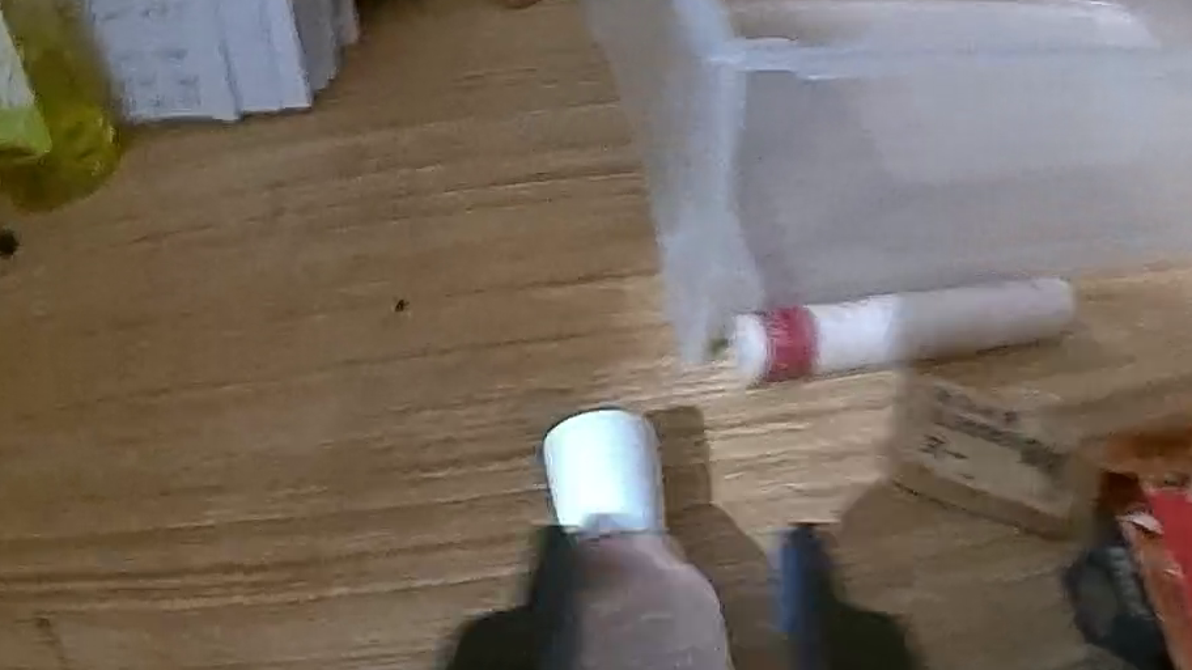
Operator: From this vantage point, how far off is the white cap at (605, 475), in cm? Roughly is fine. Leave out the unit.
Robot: 14
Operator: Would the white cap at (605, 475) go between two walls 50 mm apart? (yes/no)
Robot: Yes
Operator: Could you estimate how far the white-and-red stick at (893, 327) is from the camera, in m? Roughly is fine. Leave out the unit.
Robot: 0.17
